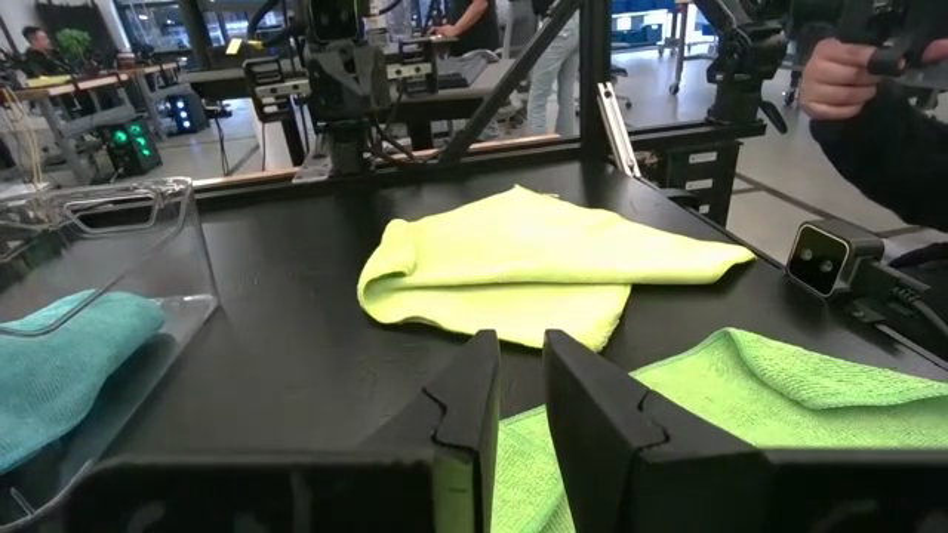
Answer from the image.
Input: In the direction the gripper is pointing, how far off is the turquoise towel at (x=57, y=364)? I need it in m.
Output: Counting only the direction the gripper points, the turquoise towel at (x=57, y=364) is ahead of the jaw tips by 0.153 m.
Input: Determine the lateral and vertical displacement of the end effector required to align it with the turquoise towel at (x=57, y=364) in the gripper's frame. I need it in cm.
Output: The in-plane displacement from the gripper axis to the turquoise towel at (x=57, y=364) amounts to 26.6 cm to the left and 9.6 cm down.
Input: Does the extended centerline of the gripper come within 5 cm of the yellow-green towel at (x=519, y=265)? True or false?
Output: false
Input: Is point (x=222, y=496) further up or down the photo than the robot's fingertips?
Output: Point (x=222, y=496) is further down in the photo.
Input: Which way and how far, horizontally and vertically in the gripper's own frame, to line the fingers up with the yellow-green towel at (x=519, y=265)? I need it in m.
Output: The in-plane displacement from the gripper axis to the yellow-green towel at (x=519, y=265) amounts to 0.023 m to the right and 0.077 m down.
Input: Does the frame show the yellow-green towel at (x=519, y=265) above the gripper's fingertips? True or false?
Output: True.
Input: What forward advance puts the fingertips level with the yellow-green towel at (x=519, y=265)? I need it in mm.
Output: The remaining forward travel before the fingers are even with the yellow-green towel at (x=519, y=265) is 281 mm.
